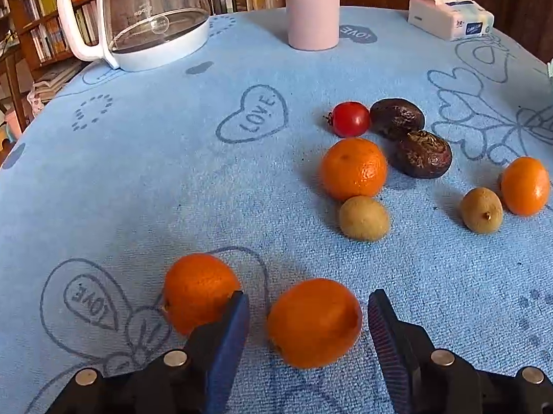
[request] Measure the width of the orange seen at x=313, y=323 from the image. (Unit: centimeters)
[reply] About 3.7 centimetres, judging by the image.
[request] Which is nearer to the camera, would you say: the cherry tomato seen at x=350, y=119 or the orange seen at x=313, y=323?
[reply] Looks like the orange.
